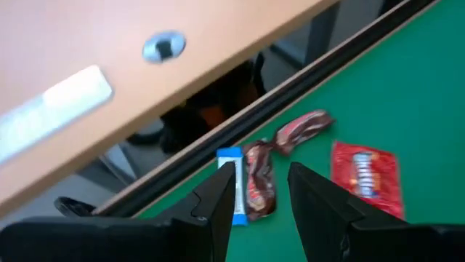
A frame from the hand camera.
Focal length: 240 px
Prompt: Starting from the centre of the picture, which direction leads toward the red packet at (364, 166), left or right?
[A] left
[B] right
Response: [B]

Prompt: If a spotlight crossed the photo starting at the right edge, would it light the brown packet at (306, 126) after or before lighting the centre?
[A] before
[B] after
Response: [A]

